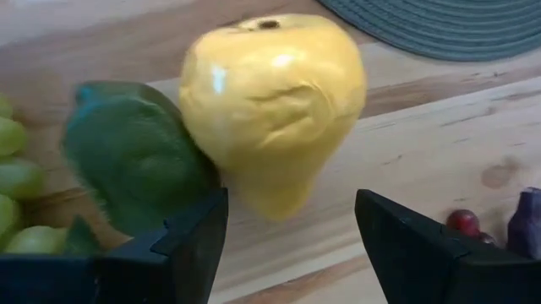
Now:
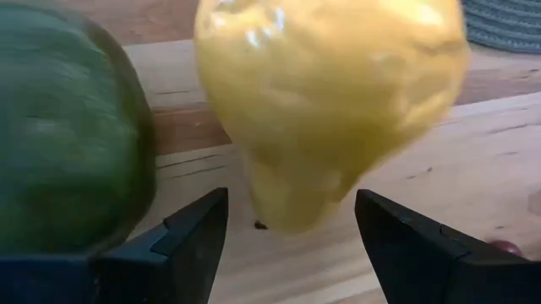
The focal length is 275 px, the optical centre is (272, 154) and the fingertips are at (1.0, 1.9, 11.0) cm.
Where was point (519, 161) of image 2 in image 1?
[471, 146]
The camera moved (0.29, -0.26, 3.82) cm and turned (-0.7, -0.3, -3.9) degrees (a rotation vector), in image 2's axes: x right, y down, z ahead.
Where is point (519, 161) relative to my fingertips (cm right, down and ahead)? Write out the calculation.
Same point in image 1: (471, 146)
Lens distortion: small
Corrected for the turn = (471, 146) rotated by (0.7, 0.3, 3.9) degrees = (473, 156)
Disparity in x = 473 - 519 = -46 px
Pixels from centre = 473 - 272 = 201 px
Depth = (focal length * move right - pixels from centre * move ahead) / disparity = (275 * 0.29 - 201 * 3.82) / (-46) = (79.75 - 767.82) / (-46) = -688.07 / (-46) = 15.0 cm
Right of the camera: about 13.7 cm
Down from the camera: about 0.4 cm
Offset = (right, down, depth) - fingertips = (13.7, 0.4, 15.0) - (1.0, 1.9, 11.0) = (12.7, -1.5, 4.0) cm
Between the fingers? no
